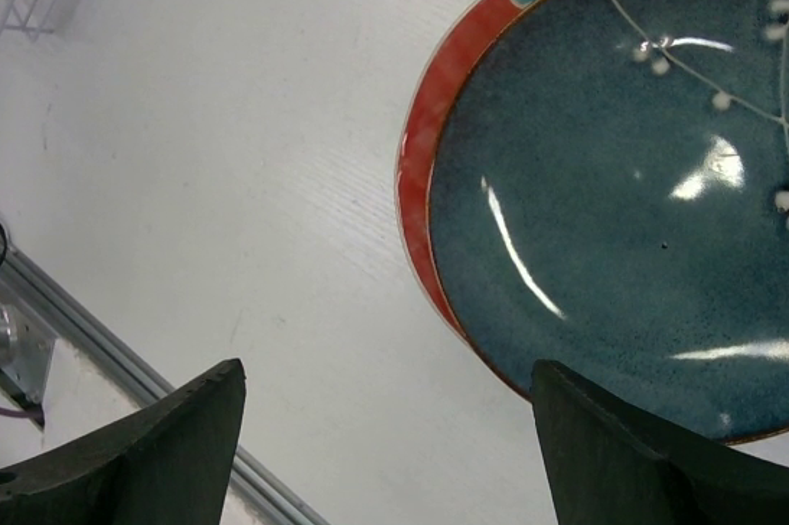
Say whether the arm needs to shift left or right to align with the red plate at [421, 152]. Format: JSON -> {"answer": "right"}
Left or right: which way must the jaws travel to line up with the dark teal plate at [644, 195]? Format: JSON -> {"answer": "right"}
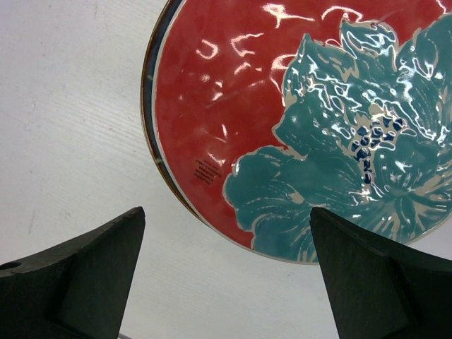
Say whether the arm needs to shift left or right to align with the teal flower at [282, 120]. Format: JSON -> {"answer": "right"}
